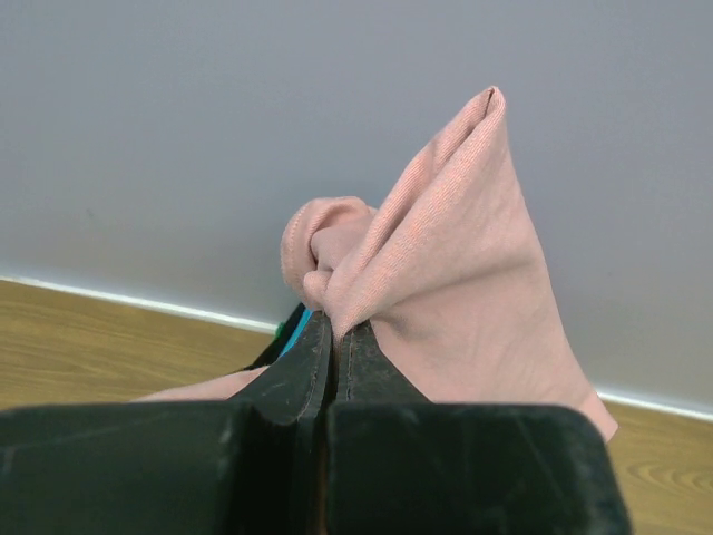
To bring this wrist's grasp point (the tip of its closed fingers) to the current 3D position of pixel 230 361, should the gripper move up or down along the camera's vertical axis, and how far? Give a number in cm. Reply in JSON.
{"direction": "down", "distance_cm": 7.0}

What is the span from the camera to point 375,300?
121 mm

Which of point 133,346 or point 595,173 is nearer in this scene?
point 595,173

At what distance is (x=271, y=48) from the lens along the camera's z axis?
0.203 m

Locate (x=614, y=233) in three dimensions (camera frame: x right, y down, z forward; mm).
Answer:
(155, -24, 263)

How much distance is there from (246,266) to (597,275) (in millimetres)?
271

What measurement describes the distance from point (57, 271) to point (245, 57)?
360 millimetres

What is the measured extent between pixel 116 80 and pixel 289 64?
10.0cm

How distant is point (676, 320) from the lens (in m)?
0.325

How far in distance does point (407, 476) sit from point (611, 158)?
0.781 feet

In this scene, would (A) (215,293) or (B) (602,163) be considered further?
(A) (215,293)

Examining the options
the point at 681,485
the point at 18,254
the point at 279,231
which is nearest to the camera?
the point at 279,231

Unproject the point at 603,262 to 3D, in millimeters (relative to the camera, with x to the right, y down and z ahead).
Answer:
(161, -8, 287)

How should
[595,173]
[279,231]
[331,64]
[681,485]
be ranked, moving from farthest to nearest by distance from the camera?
1. [681,485]
2. [279,231]
3. [595,173]
4. [331,64]

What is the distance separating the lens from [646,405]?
1.423 ft

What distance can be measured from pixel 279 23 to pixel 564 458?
0.691ft

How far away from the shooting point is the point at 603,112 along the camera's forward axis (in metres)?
0.201

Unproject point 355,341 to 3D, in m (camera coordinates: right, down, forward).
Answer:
(-0.001, 0.017, 0.111)

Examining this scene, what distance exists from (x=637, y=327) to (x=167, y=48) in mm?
373

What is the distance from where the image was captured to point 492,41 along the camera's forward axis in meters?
0.184

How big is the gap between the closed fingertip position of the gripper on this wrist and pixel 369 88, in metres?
0.124

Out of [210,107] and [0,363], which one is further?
[0,363]

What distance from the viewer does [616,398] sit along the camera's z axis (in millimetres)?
436

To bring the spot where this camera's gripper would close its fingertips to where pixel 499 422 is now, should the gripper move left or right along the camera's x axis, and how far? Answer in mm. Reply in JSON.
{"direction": "right", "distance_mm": 17}

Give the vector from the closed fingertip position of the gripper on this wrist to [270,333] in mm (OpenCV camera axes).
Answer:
(-85, 45, 297)

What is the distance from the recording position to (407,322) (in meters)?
0.145

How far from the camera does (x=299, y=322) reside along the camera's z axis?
0.353 metres
